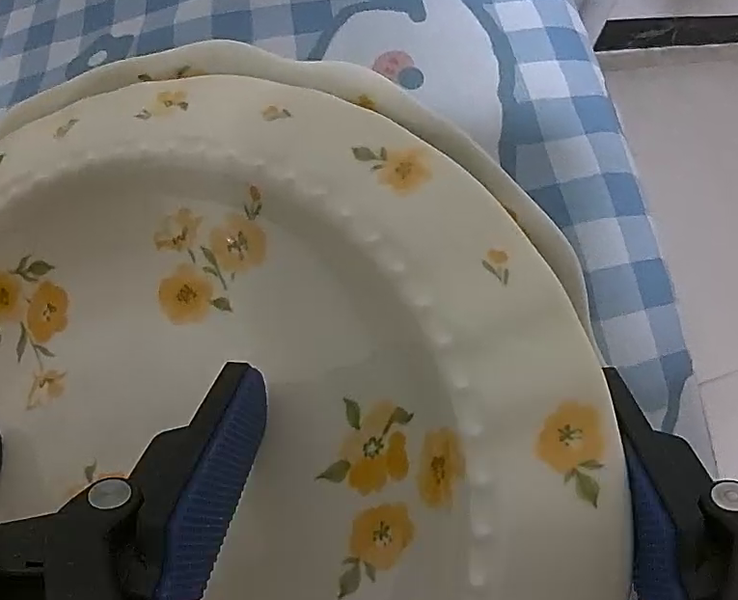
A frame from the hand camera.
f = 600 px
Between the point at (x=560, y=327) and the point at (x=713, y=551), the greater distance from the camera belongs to the point at (x=560, y=327).
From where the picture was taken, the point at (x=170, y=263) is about 137 millimeters away.
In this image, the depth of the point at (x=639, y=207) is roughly 166 millimeters.
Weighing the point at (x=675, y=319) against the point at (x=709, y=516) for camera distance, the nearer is the point at (x=709, y=516).
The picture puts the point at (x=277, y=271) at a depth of 127 millimeters.
